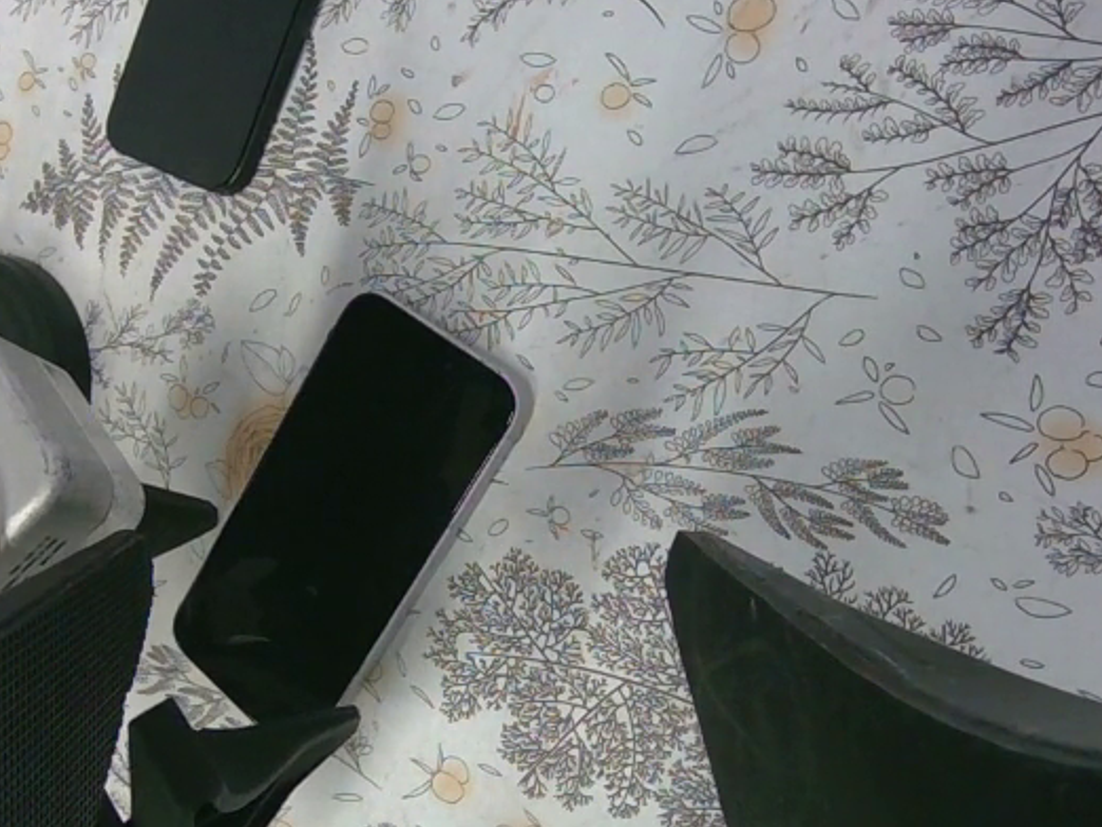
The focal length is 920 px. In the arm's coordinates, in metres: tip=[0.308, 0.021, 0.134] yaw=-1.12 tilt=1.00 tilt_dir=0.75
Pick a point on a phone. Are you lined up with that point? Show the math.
Phone: pixel (397, 431)
Where the gripper would land if lowered vertically: (607, 520)
Error right in the image: about -0.064 m
Error up in the image: about 0.028 m
Image right, in the arm's axes = (cos(yaw), sin(yaw)) = (cos(-1.12), sin(-1.12)) = (0.436, -0.900)
Image up, in the arm's axes = (-sin(yaw), cos(yaw)) = (0.900, 0.436)
Move = error right * image right + error up * image up = -0.064 * (0.436, -0.900) + 0.028 * (0.900, 0.436) = (-0.003, 0.070) m
New position = tip + move = (0.308, 0.021) + (-0.003, 0.070) = (0.305, 0.091) m
Length of the move = sqrt((-0.003)^2 + 0.070^2) = 0.070 m
Lined up (within 0.02 m)? 0.070 >= 0.02, so no
